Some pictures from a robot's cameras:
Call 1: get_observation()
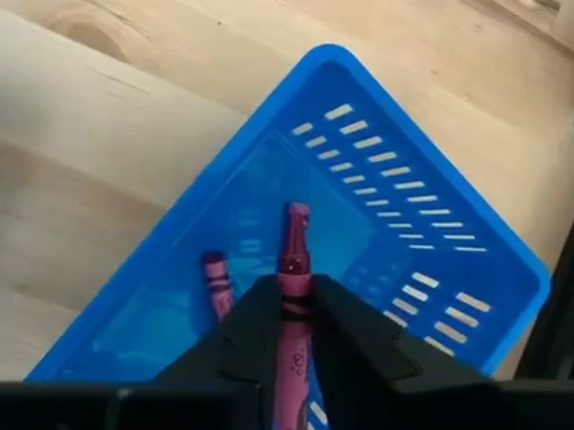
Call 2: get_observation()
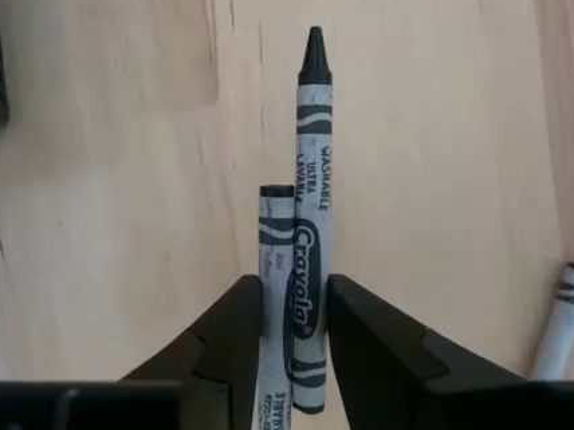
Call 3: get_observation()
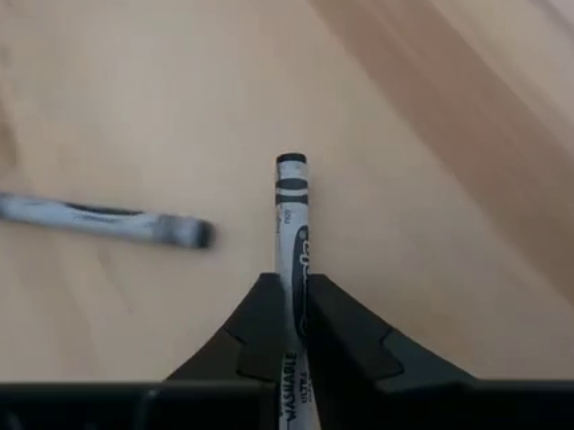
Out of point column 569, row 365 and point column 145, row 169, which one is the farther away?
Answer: point column 145, row 169
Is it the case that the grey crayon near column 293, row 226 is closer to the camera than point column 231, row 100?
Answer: Yes.
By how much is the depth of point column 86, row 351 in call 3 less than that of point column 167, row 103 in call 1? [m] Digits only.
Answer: 0.033
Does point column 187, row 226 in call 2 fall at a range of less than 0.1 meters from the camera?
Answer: No.
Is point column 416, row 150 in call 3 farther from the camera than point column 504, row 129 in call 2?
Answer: No.
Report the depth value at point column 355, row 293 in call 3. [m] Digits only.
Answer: 0.117
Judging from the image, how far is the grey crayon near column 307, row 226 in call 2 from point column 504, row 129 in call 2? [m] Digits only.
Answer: 0.093
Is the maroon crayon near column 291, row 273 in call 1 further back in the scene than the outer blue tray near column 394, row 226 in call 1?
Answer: No.
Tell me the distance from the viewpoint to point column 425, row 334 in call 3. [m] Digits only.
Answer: 0.112
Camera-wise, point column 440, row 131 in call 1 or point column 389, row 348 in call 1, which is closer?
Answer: point column 389, row 348 in call 1
